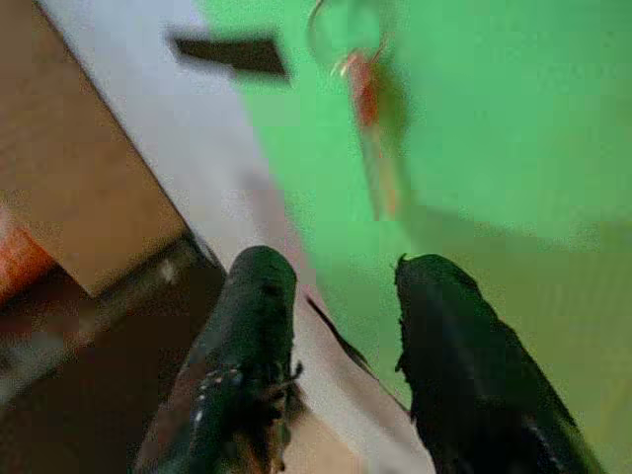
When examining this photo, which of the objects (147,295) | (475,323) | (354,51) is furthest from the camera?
(147,295)

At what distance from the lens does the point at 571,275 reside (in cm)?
8.9

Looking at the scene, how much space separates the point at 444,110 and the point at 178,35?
0.14 m

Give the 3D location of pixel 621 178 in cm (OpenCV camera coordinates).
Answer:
(5.5, -1.0, 7.1)

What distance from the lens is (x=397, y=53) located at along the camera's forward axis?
88 mm

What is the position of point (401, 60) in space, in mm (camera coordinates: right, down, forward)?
(19, -39, 89)

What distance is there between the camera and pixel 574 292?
0.09 metres

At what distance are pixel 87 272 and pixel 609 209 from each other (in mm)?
585

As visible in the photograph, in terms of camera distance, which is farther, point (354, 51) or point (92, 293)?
point (92, 293)

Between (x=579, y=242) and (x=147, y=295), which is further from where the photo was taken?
(x=147, y=295)

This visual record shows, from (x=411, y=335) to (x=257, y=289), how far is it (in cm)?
3.7

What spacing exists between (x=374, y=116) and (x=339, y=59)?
1.7cm

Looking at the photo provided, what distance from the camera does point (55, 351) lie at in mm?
513

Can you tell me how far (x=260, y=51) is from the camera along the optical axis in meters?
0.13

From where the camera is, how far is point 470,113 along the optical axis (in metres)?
0.08

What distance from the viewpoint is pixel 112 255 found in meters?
0.54

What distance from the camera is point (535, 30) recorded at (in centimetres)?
6.5

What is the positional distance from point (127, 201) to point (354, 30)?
1.668ft

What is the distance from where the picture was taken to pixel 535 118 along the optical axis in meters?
0.07

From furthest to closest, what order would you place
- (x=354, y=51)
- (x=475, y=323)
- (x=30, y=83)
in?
(x=30, y=83)
(x=354, y=51)
(x=475, y=323)

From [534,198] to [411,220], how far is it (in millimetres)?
41

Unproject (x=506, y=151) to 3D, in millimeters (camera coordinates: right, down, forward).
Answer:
(40, -17, 83)

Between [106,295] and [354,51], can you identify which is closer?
[354,51]
